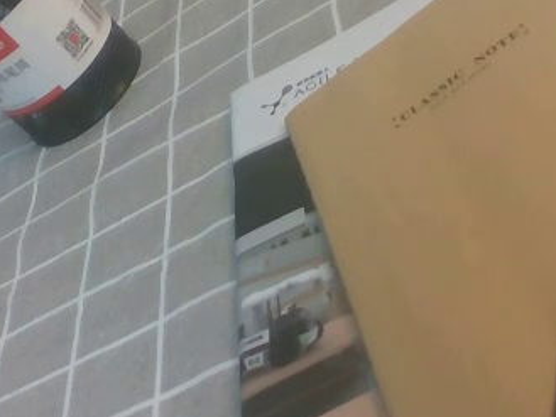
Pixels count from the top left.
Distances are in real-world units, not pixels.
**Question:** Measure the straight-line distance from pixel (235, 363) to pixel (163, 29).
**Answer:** The actual distance between pixel (235, 363) and pixel (163, 29) is close to 27.6 centimeters.

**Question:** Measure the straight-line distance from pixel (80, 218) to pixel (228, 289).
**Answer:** The actual distance between pixel (80, 218) and pixel (228, 289) is close to 13.4 centimeters.

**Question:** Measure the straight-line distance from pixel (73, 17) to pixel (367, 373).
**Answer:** The actual distance between pixel (73, 17) and pixel (367, 373) is close to 28.9 centimeters.

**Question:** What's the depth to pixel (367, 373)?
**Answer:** The distance between the lens and pixel (367, 373) is 32.8 centimeters.

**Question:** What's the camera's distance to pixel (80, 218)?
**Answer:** Pixel (80, 218) is at a depth of 51.0 centimeters.

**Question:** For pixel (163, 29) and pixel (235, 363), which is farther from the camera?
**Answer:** Of pixel (163, 29) and pixel (235, 363), the one farther from the camera is pixel (163, 29).

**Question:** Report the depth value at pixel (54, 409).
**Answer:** The z-distance from the camera to pixel (54, 409) is 42.4 centimeters.

